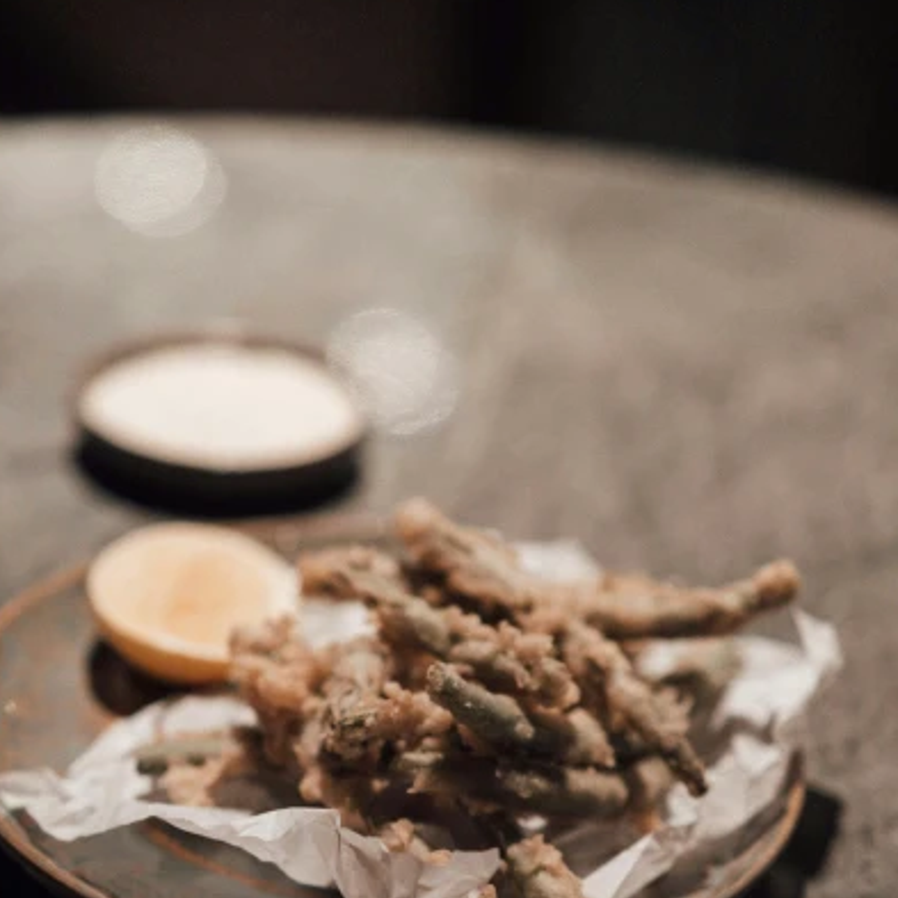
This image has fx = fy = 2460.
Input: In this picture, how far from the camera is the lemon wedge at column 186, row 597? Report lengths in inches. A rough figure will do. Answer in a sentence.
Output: The estimated depth of the lemon wedge at column 186, row 597 from the camera is 26 in.
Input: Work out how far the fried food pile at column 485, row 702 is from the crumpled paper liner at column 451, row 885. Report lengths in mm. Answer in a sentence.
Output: Measured point to point, the fried food pile at column 485, row 702 and the crumpled paper liner at column 451, row 885 are 43 mm apart.
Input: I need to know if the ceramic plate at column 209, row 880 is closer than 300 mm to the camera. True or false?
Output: False.
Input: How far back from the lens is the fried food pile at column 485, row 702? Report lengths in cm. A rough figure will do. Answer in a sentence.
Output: From the viewpoint of this photo, the fried food pile at column 485, row 702 is 56 cm away.
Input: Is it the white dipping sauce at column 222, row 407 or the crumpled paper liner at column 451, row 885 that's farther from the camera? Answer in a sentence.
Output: As for the white dipping sauce at column 222, row 407 and the crumpled paper liner at column 451, row 885, the farther away is the white dipping sauce.
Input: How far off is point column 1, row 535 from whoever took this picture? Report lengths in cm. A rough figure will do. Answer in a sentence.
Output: Point column 1, row 535 has a depth from the camera of 77 cm.
